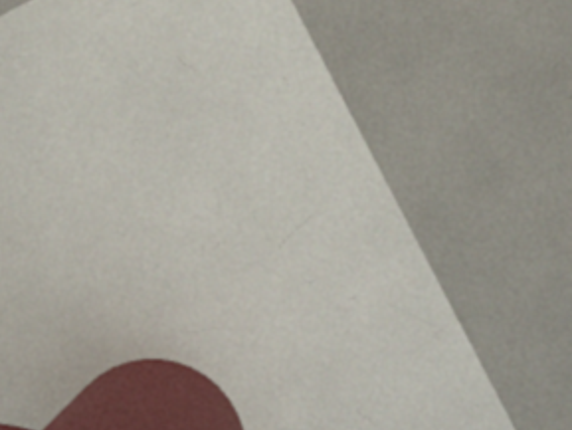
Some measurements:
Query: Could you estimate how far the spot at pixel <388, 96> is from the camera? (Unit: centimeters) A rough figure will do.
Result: 26 centimeters.
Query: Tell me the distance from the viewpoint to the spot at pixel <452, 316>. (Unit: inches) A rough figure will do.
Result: 10 inches.
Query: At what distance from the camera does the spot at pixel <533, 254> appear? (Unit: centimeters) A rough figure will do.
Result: 26 centimeters.
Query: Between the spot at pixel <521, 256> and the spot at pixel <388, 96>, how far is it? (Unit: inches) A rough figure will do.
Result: 3 inches.
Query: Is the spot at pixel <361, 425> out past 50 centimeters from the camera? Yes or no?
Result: No.
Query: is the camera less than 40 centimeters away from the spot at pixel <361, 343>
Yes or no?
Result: Yes.
